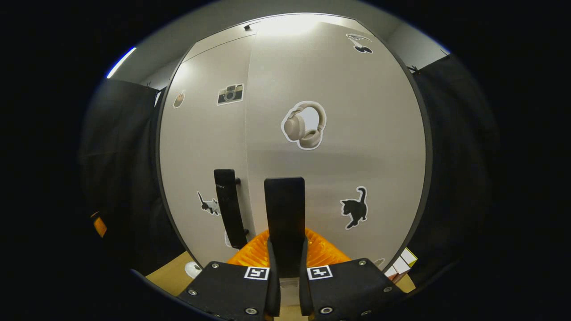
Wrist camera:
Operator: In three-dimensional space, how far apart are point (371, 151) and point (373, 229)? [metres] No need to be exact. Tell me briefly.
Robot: Roughly 0.11 m in a straight line.
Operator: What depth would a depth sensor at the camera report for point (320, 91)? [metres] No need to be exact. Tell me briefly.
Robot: Depth: 0.14 m.
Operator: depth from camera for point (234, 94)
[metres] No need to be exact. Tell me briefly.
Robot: Approximately 0.16 m.
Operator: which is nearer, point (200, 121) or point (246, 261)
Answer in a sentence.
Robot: Point (246, 261) sits closer.
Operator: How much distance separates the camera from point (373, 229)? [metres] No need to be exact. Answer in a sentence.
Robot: Point (373, 229) sits about 0.14 m away.
